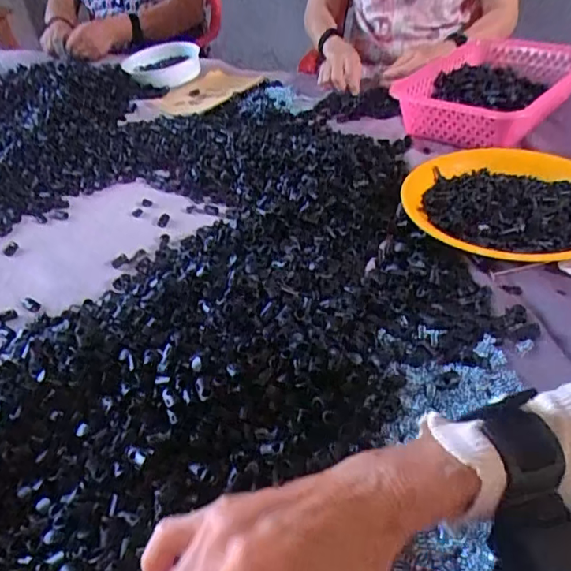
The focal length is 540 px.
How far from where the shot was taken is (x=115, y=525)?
1.249ft

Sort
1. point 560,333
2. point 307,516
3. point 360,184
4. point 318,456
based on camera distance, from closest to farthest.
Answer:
point 307,516
point 318,456
point 560,333
point 360,184

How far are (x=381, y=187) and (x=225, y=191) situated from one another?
22.3cm

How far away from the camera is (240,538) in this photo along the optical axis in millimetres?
213

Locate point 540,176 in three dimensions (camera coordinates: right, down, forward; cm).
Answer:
(33.2, -14.2, 69.8)

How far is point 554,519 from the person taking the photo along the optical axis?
27.3cm

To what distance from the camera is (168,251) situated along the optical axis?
2.163ft

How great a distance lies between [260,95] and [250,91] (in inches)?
1.09

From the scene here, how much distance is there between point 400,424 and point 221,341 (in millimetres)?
169

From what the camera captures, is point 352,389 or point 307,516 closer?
point 307,516

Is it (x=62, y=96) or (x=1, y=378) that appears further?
(x=62, y=96)

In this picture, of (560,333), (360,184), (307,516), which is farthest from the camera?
(360,184)

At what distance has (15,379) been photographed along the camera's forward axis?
455 millimetres

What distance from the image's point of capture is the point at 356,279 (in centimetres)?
58.5

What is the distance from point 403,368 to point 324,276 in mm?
145

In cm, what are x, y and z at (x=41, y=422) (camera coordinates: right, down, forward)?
(-20.0, 11.2, 43.9)

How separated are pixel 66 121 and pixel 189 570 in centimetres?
87.7

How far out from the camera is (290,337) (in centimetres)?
47.1

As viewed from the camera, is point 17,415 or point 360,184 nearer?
point 17,415

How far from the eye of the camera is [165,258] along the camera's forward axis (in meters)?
0.642

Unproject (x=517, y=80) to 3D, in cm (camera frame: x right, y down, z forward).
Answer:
(39.3, -34.8, 90.7)

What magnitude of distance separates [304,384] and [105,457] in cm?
16.5

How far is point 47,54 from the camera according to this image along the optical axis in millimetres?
1318
